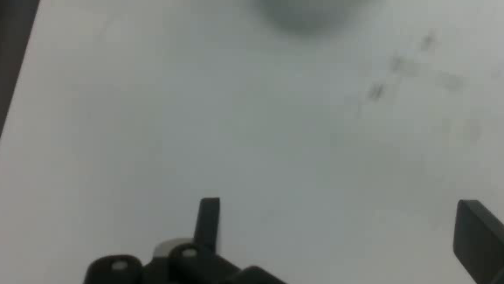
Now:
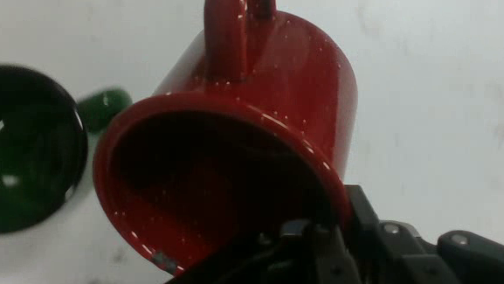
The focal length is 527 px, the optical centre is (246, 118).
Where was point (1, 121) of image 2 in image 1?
out of view
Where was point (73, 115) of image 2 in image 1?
out of view
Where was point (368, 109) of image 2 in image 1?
out of view
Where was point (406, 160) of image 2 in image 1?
out of view
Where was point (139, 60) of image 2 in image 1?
out of view
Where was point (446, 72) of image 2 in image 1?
out of view
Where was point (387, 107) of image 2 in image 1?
out of view
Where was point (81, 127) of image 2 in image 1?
out of view
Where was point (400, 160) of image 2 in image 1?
out of view
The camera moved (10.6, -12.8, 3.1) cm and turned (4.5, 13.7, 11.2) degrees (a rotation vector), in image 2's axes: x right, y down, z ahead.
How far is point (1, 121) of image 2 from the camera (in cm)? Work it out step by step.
Same point in image 1: out of view, so can't triangulate
Depth ~ 34.4 cm
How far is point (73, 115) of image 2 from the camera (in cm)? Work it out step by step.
Same point in image 1: out of view, so can't triangulate
Depth ~ 29.0 cm
